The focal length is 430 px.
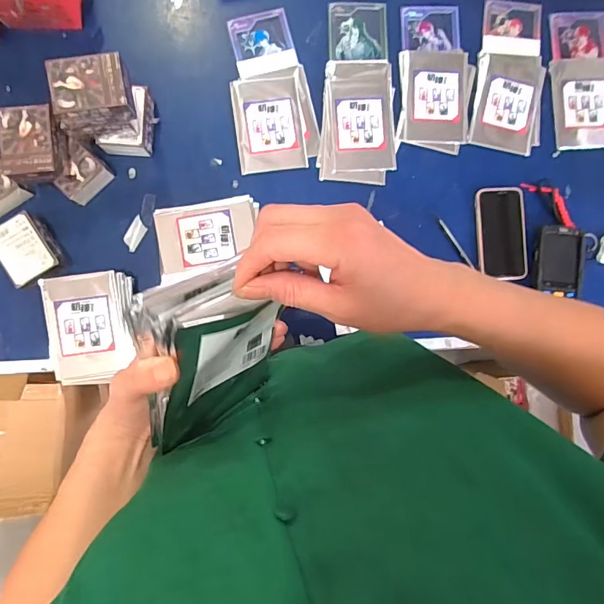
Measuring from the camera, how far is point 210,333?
261 millimetres

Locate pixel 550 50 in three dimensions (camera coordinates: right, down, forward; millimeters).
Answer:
(434, -440, 745)

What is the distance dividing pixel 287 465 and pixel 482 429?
0.384 feet

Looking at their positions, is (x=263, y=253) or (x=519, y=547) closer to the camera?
(x=519, y=547)

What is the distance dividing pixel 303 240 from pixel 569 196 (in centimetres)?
70.7

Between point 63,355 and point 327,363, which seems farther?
point 63,355

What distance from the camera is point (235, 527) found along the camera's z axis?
214 millimetres

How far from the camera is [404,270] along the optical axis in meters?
0.24

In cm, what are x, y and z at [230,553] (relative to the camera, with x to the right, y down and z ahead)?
(-3.4, 12.0, 20.3)

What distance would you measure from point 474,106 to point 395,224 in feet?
0.81

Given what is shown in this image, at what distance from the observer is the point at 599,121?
74.1cm

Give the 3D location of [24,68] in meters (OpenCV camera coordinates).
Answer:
(-0.450, -0.379, 0.691)

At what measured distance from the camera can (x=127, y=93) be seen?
589 millimetres

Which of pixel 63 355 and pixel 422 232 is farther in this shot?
pixel 422 232

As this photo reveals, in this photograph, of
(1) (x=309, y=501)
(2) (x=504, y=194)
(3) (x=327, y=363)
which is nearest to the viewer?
(1) (x=309, y=501)

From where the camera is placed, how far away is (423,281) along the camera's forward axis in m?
0.25

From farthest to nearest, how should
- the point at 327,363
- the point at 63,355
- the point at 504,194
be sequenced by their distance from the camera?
the point at 504,194
the point at 63,355
the point at 327,363

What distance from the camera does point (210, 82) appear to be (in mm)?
710

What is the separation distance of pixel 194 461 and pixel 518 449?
19.6 cm

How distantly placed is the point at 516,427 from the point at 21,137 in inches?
27.35

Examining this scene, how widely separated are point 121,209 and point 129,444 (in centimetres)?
47.4

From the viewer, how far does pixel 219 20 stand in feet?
2.32

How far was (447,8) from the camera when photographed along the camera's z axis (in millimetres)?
741
